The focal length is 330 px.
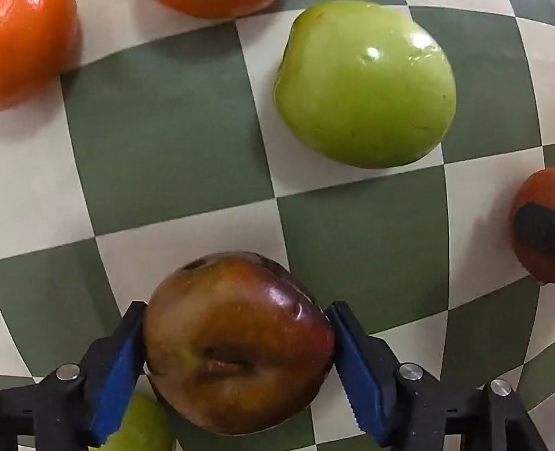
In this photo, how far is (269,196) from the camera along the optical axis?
11.8 centimetres

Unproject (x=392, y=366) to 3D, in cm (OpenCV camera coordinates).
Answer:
(3.3, 3.9, 8.2)

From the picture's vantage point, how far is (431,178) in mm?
123

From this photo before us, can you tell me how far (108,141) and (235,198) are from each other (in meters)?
0.053

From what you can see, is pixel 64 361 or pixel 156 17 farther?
pixel 64 361

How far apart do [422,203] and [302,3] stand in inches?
3.56

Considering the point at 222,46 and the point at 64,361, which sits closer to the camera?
the point at 222,46

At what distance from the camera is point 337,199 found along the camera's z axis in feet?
0.397

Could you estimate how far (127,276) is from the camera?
119mm

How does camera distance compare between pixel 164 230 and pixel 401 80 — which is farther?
pixel 164 230

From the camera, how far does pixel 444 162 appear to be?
122 millimetres

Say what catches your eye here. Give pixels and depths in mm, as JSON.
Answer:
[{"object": "dark apple", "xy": [237, 344], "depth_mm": 87}]

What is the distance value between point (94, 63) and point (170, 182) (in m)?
0.057

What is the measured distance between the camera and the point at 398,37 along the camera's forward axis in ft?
0.217

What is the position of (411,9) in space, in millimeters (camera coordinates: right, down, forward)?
(59, -88, 107)

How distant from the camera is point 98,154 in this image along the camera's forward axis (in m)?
0.108

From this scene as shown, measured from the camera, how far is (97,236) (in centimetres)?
11.5

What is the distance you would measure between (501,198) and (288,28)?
0.119m
